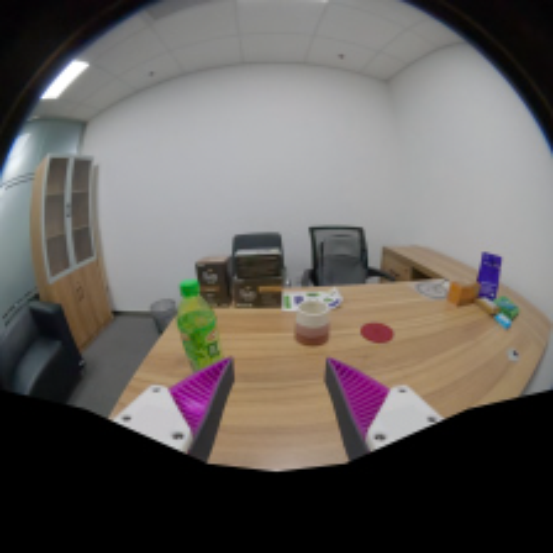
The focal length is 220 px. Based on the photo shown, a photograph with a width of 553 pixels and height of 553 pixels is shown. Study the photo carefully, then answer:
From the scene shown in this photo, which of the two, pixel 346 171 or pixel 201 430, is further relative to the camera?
pixel 346 171

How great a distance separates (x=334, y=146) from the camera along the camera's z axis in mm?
1604

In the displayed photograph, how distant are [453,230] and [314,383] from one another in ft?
5.113

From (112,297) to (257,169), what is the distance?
2177 mm

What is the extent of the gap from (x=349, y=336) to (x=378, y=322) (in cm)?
11.6

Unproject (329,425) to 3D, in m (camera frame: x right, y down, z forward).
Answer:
(0.079, 0.229, 0.262)

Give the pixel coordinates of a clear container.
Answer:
[314,322]

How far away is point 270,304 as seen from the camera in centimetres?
65.4

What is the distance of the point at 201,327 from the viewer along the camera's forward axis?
0.298m

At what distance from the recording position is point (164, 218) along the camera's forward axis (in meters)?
1.757

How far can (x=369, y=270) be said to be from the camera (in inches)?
57.80

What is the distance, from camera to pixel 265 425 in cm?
27.0

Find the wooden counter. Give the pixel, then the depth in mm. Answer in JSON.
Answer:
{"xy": [420, 346], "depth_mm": 407}

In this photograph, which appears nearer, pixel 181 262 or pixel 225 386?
pixel 225 386

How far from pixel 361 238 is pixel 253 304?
3.786 feet

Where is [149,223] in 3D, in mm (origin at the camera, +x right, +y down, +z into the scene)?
(-1232, -497, 1761)

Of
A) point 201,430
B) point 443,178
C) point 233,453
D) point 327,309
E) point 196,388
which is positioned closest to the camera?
point 201,430

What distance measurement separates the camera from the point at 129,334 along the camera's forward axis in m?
1.835

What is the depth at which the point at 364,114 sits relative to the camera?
148.1 centimetres
